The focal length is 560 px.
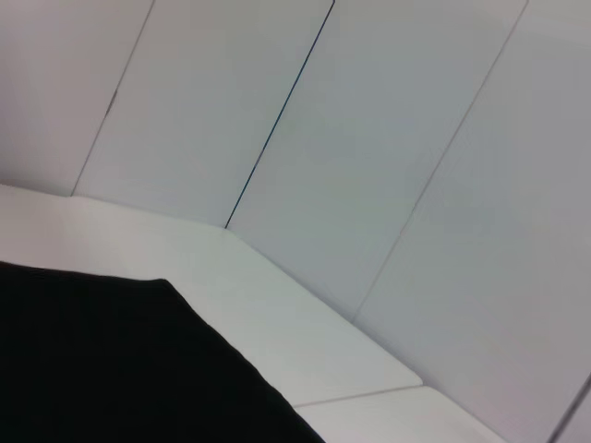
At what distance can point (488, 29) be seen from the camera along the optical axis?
979 millimetres

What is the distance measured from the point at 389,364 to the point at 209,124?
1.832 ft

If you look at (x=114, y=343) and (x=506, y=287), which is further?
(x=506, y=287)

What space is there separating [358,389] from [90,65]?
63.5cm

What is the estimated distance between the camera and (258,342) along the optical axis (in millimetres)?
780

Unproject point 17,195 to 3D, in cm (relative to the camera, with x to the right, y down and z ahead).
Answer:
(-40.8, -4.5, 85.2)

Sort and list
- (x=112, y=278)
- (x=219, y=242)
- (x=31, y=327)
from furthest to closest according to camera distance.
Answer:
(x=219, y=242) → (x=112, y=278) → (x=31, y=327)

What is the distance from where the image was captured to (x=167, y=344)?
64.3 cm

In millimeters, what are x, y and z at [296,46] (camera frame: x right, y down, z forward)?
(15, -360, 1138)

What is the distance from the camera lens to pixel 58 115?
0.888 m

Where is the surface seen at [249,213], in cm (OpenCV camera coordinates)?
(-8.8, -2.5, 124.4)

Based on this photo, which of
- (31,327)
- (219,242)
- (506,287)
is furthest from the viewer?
(219,242)

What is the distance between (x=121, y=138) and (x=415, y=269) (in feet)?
1.872

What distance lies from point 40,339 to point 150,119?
0.549 metres

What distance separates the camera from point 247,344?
761mm

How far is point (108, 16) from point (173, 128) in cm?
23.9

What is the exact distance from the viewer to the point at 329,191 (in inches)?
44.69

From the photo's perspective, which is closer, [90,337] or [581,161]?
[90,337]

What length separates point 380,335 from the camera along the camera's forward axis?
104.5 cm

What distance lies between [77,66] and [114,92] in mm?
79

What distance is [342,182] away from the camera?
112.0 centimetres

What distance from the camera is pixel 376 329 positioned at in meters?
1.052

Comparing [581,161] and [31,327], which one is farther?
[581,161]
